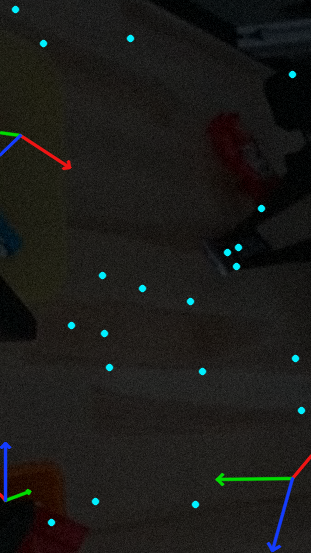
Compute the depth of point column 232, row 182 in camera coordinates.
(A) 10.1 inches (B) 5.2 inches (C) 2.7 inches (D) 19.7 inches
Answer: D
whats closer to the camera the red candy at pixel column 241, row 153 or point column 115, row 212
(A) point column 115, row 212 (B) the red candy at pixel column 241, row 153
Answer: A
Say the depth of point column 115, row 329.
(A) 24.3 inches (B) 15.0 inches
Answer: B
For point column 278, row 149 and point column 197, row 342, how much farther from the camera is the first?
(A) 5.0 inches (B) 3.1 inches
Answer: A
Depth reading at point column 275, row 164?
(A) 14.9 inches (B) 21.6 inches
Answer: B
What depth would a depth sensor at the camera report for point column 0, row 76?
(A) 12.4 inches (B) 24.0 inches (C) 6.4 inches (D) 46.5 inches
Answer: A
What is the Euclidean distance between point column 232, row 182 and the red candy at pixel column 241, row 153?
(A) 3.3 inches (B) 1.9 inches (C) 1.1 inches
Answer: C
